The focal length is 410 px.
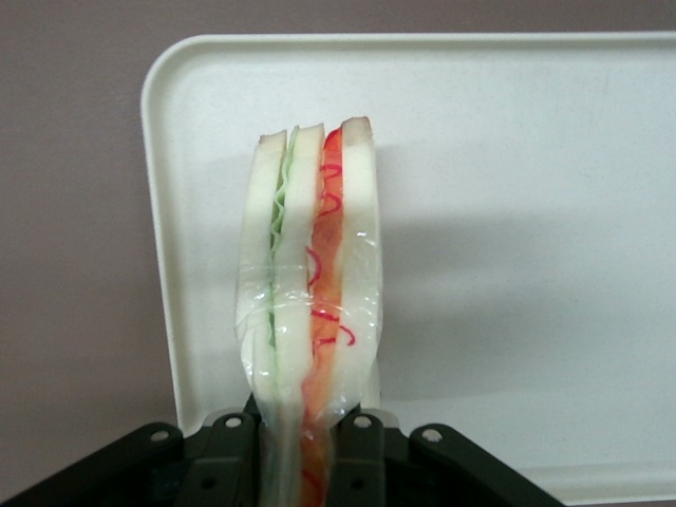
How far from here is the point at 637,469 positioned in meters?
0.260

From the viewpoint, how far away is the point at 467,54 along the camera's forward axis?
20.3 cm

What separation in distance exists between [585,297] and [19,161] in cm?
31.2

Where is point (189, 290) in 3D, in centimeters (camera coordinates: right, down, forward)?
(-8.2, 1.7, 22.0)

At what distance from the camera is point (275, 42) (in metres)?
0.192

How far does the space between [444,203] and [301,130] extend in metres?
0.101

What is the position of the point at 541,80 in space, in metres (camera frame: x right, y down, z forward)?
(0.102, -0.091, 0.208)

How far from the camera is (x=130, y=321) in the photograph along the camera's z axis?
225mm

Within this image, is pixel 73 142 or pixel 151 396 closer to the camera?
pixel 73 142

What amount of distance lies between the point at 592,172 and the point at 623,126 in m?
0.028

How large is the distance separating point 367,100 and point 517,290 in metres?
0.133

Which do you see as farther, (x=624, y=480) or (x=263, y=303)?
(x=624, y=480)

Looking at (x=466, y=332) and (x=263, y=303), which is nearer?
(x=263, y=303)

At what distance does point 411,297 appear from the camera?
22.8 centimetres

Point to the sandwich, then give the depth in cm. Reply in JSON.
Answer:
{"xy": [310, 285], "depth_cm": 12.3}

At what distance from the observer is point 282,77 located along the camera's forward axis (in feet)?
0.657

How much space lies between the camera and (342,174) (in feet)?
0.440

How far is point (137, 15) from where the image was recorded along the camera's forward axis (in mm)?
194
